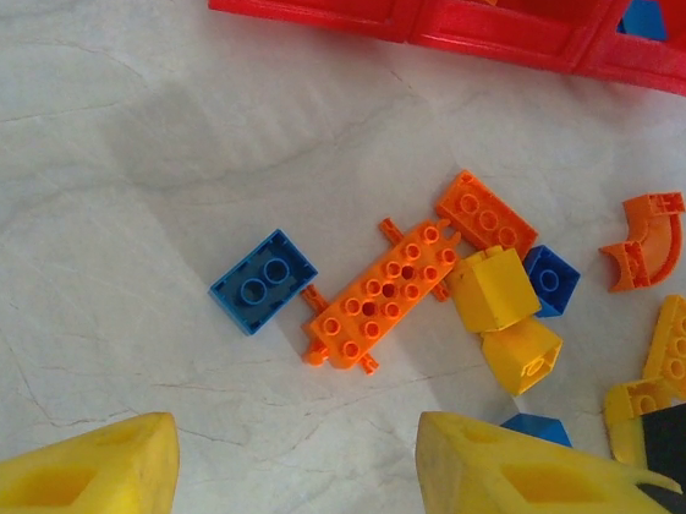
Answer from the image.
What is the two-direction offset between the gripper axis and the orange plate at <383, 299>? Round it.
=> Right 5 cm and down 6 cm
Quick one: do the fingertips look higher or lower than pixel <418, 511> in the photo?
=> Higher
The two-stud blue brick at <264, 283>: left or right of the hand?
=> Left
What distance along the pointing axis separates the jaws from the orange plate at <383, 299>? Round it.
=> 16 cm
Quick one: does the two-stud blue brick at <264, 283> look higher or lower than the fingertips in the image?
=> Higher
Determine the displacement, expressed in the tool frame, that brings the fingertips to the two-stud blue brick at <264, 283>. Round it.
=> Left 1 cm, down 5 cm and forward 15 cm
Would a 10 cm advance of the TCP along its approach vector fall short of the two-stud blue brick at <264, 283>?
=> Yes
